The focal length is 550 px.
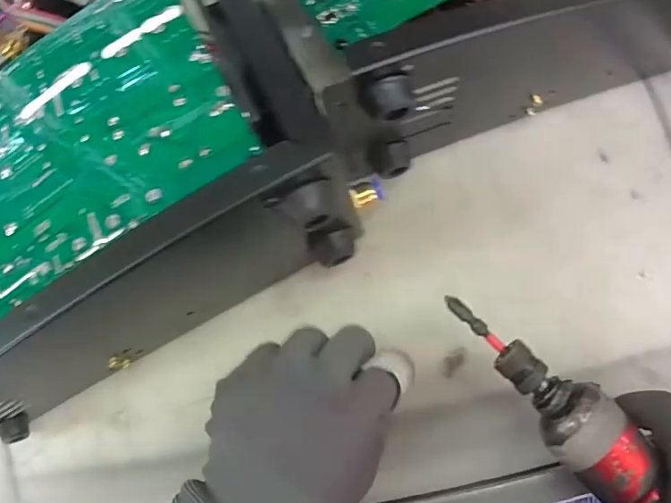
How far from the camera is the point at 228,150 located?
0.228 m

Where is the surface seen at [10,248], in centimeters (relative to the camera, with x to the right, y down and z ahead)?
(-15.9, -0.6, 23.7)

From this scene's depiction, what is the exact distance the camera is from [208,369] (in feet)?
1.050

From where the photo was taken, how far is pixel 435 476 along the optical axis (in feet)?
0.982

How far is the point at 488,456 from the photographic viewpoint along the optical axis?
297mm

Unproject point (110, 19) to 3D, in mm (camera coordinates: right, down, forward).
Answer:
(-121, -135, 269)

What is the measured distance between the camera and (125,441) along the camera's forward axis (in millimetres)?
318

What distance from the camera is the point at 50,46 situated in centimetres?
27.5

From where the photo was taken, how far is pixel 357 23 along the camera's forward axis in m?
0.294

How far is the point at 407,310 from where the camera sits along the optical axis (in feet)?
1.035

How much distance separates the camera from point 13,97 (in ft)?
0.878

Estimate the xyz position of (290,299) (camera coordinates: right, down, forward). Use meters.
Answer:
(-0.026, 0.028, 0.321)
